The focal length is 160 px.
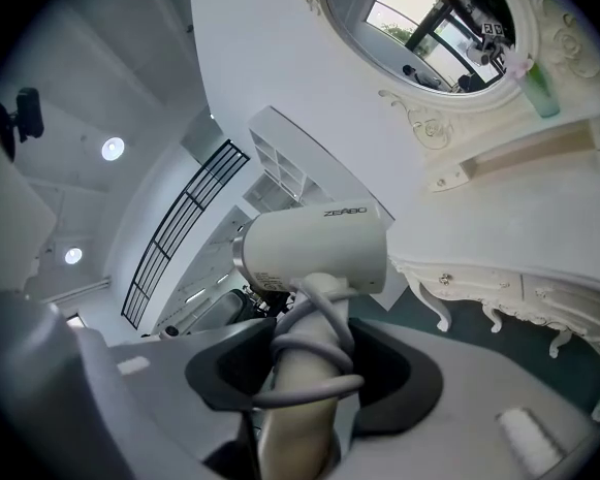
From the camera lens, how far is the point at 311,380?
0.064 meters

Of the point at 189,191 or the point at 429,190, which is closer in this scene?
the point at 429,190

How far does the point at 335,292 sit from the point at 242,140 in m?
3.108

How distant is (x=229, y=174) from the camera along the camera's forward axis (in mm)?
3195

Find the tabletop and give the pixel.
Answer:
[544, 211]

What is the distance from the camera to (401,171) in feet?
2.266

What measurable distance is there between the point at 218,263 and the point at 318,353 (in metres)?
5.913

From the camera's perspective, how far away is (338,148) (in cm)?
93.4

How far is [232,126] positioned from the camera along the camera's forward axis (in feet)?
6.728

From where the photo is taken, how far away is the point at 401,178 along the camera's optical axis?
28.64 inches

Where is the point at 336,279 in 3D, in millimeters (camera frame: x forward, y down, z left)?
(99, 26, -24)

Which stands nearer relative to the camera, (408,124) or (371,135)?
(408,124)

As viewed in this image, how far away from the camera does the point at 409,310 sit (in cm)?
97.1

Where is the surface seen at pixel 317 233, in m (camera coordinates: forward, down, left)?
(0.102, -0.004, -0.011)

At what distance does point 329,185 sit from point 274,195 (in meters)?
3.580

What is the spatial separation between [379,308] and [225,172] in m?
3.712

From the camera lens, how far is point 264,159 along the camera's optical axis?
63.58 inches

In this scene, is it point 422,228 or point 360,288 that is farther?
point 422,228
